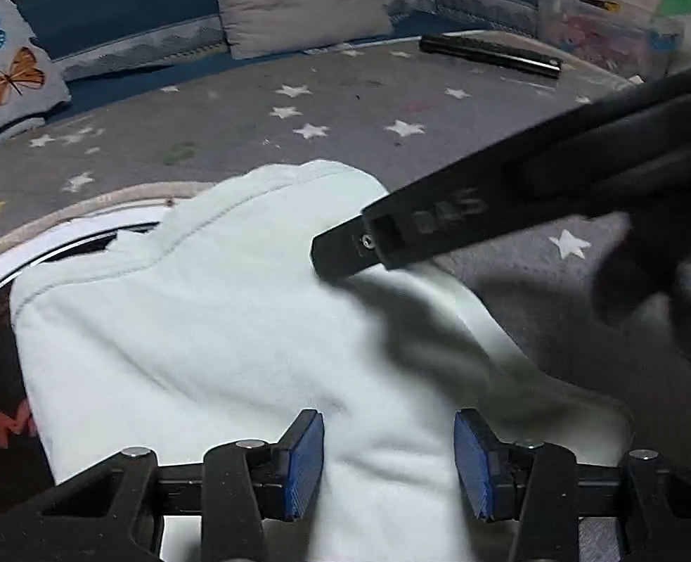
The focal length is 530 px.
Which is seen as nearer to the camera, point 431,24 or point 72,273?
point 72,273

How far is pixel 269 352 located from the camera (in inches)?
7.04

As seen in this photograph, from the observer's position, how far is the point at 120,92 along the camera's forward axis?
1.368 metres

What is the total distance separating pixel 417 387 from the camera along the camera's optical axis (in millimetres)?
170

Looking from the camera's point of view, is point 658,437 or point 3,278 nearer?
point 658,437

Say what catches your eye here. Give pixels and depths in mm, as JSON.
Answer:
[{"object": "pale green folded garment", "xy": [220, 337], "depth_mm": 186}, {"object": "black remote", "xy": [491, 53], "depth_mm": 522}]

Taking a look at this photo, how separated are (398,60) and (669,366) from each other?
42.8cm

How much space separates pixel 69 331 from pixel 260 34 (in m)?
1.612

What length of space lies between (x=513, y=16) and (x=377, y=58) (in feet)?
4.482

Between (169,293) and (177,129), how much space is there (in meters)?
0.237

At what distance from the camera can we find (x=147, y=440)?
0.158 meters

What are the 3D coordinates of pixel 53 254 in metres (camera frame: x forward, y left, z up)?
(0.280, 0.176, 0.017)

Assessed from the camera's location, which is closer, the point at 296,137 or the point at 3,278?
the point at 3,278

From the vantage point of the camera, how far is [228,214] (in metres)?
0.221

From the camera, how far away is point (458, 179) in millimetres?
105

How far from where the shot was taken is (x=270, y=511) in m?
0.097

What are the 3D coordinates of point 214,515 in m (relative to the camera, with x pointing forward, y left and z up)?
(0.076, 0.022, -0.037)

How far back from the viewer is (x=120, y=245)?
0.228m
